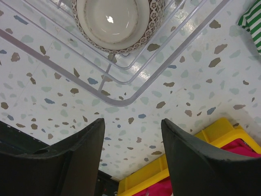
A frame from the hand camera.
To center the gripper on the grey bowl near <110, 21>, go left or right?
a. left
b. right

a. left

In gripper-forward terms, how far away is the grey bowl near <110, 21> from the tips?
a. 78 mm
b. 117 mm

a. 78 mm

